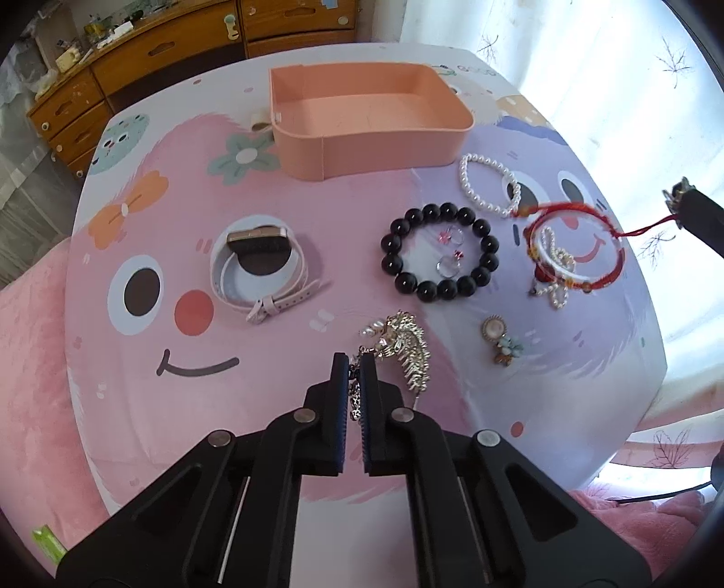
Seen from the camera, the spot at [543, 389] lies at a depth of 175mm.
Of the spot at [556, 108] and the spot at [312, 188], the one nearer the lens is the spot at [312, 188].
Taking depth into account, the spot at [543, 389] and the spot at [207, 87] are 513mm apart.
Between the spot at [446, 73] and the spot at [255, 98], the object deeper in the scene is the spot at [446, 73].
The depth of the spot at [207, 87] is 273mm.
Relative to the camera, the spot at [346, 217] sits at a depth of 211mm.
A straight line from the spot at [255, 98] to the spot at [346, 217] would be 209mm long.
